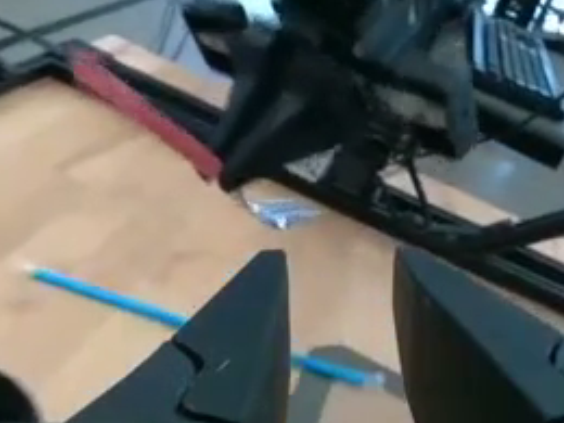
<question>Point x=300, y=40 and point x=345, y=270: which of them is farther from the lens? Reply in plain English.</question>
<answer>Point x=345, y=270 is deeper.</answer>
<question>Point x=335, y=42 and point x=363, y=421: which of them is farther from the lens? Reply in plain English.</question>
<answer>Point x=363, y=421 is deeper.</answer>
<question>Point x=552, y=317 and point x=385, y=59: which of them is farther from the lens? Reply in plain English.</question>
<answer>Point x=552, y=317 is deeper.</answer>
<question>Tell me the distance between point x=552, y=317 and point x=20, y=148. Reply in plain English.</question>
<answer>The distance is about 54.1 centimeters.</answer>
<question>need distance point x=363, y=421 to point x=300, y=40
Reply in plain English.</question>
<answer>They're about 28.7 centimeters apart.</answer>
<question>Say the depth of point x=20, y=148. Reply in plain English.</question>
<answer>The camera is 64.9 centimeters from point x=20, y=148.</answer>
